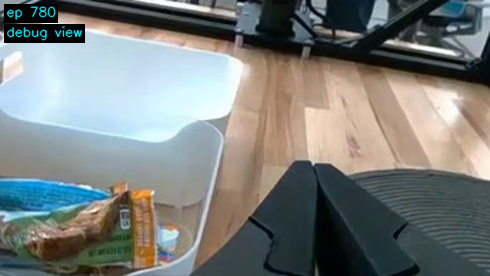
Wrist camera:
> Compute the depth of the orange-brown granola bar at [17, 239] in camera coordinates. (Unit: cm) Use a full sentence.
The orange-brown granola bar at [17, 239] appears at a camera distance of 23.0cm.
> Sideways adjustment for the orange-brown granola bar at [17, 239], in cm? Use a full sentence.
The lateral move that lines the hand up with the orange-brown granola bar at [17, 239] is 14.1cm to the left.
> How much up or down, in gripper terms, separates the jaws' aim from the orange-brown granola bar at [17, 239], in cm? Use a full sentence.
On the wrist cam picture, the orange-brown granola bar at [17, 239] is away from where the fingers aim, vertically, by 8.5cm down.
